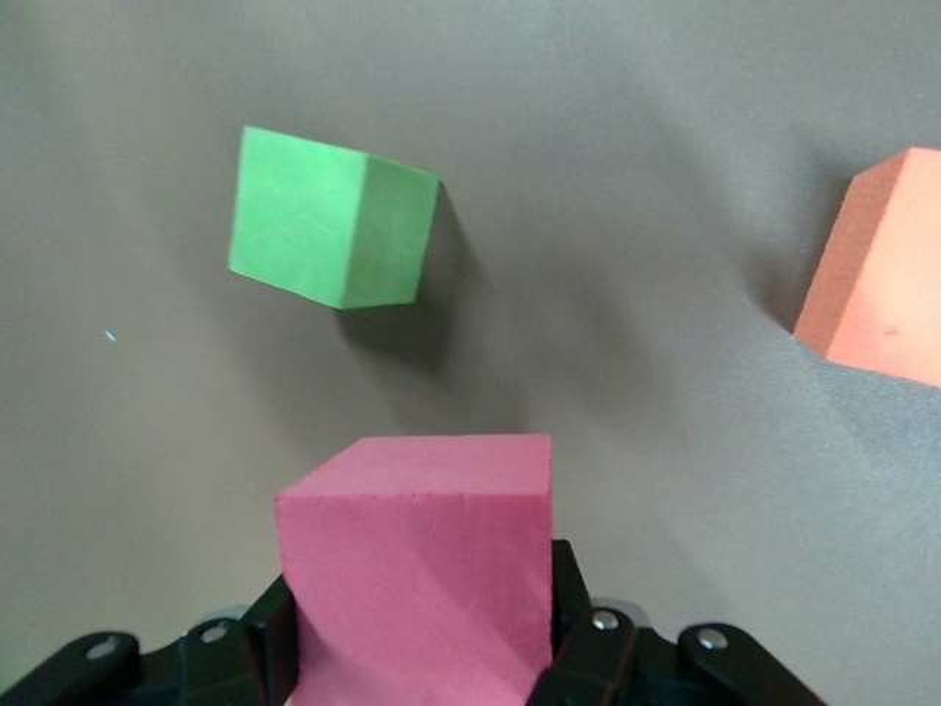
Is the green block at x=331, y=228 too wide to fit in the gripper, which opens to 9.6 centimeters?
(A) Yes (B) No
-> (B)
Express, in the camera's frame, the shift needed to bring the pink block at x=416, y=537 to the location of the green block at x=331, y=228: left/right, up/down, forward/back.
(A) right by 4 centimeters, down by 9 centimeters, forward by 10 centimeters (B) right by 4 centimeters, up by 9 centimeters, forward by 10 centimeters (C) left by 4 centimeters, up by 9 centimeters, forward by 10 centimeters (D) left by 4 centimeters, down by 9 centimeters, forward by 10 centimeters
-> (C)
